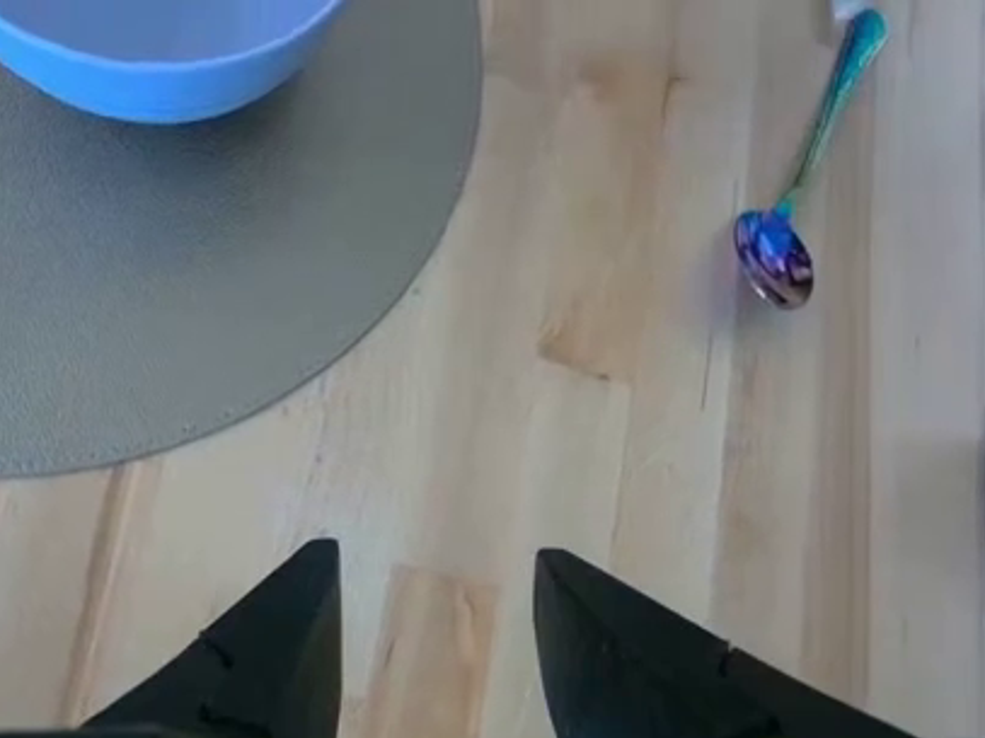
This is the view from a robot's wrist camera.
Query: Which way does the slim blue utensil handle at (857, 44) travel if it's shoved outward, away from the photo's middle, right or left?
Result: right
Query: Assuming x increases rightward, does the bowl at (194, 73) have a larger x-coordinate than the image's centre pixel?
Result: no
